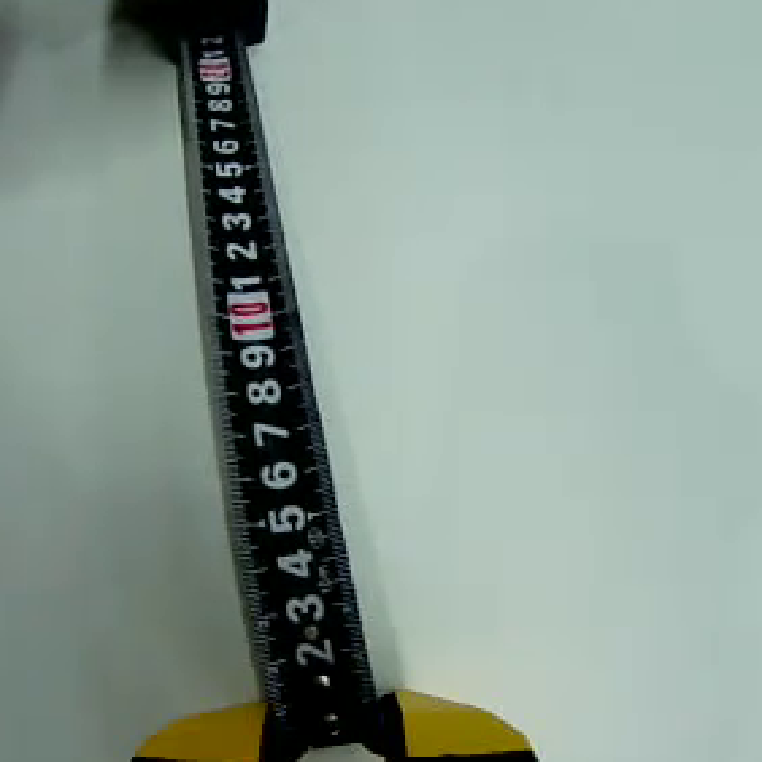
Query: I'm about to grab the tape measure near (285, 525). How wide is it? Report lengths in millimeters.
Result: 22
Query: What's the depth to the tape measure near (285, 525)? Report lengths in millimeters.
Result: 121
